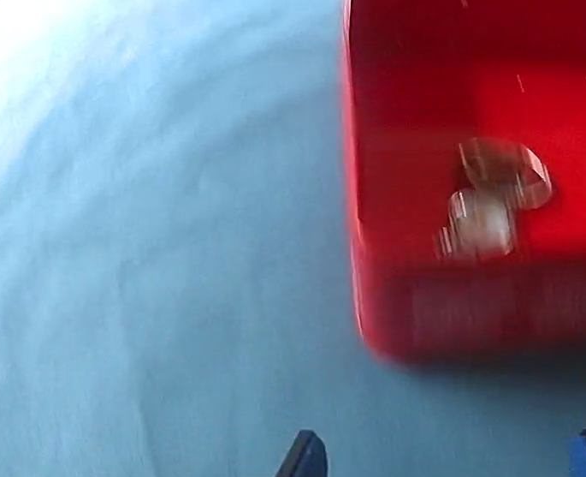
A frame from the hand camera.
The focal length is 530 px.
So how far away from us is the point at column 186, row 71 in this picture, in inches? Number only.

14

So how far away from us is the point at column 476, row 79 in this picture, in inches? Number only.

12

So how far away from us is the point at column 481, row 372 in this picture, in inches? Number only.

7

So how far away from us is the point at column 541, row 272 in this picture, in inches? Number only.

6

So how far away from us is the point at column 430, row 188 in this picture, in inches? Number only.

10

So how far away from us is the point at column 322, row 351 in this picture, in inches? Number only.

8

